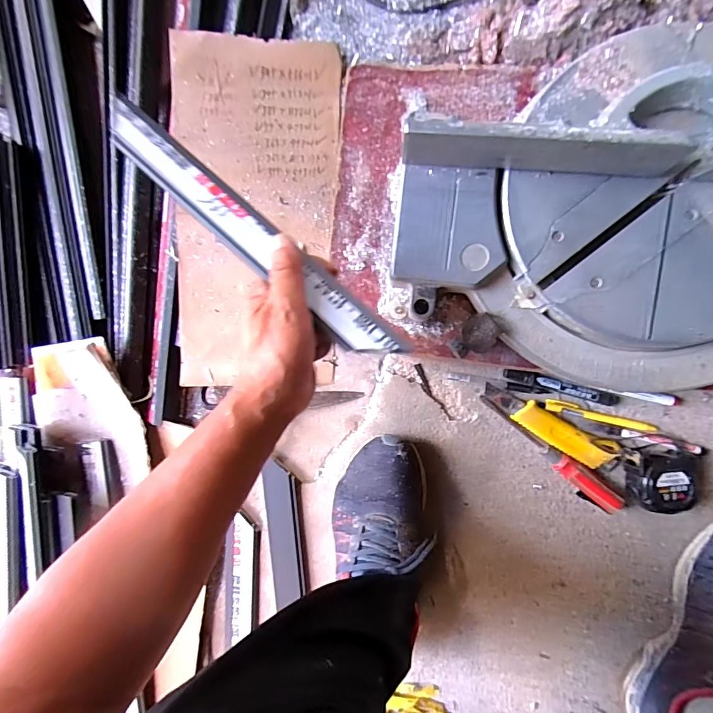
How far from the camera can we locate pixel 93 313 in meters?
0.525

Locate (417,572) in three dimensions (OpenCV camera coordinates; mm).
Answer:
(64, 227, 433)

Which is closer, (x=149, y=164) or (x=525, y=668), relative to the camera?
(x=149, y=164)

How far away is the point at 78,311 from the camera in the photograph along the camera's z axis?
52.2cm

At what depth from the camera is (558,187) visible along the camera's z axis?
1.241ft

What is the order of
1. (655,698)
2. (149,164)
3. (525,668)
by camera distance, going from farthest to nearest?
1. (525,668)
2. (655,698)
3. (149,164)

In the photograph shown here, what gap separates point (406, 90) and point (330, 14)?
0.132 m

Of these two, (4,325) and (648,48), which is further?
(4,325)

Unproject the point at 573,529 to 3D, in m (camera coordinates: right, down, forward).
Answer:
(0.269, 0.213, 0.509)

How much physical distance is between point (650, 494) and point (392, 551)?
28.9cm

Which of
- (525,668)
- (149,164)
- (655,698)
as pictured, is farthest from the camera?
(525,668)

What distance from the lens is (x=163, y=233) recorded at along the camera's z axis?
50.8cm

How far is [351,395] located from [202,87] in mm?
391

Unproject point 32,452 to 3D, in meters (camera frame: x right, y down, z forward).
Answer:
(-0.378, 0.112, 0.481)

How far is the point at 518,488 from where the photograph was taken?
511mm

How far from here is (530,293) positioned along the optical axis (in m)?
0.396

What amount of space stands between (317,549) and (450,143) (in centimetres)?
50.0

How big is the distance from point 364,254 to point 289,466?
0.938 ft

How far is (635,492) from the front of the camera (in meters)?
0.461

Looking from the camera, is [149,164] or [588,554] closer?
[149,164]

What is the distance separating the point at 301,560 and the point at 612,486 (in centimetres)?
39.4

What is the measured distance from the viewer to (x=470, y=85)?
451 millimetres

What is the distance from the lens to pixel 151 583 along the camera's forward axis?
257 mm
